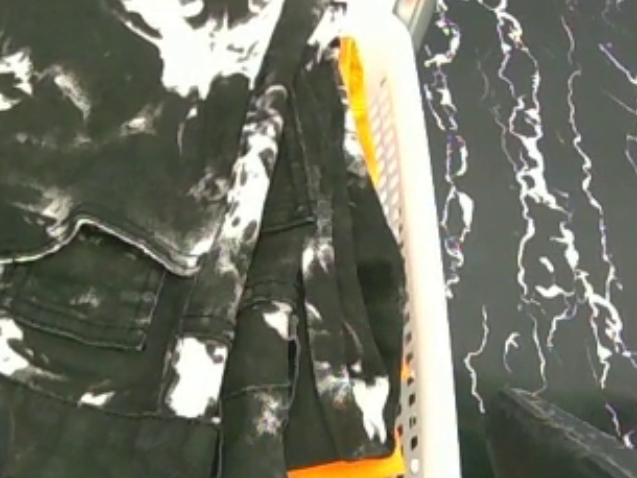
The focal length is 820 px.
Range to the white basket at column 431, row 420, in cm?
34.8 cm
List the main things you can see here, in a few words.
Black-and-white garment, white basket, orange fabric, dark marbled surface
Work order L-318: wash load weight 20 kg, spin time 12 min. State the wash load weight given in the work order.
The wash load weight is 20 kg.
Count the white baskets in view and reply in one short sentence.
There is one white basket.
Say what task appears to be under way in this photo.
Clothes seem to be getting loaded into or taken out of a laundry basket.
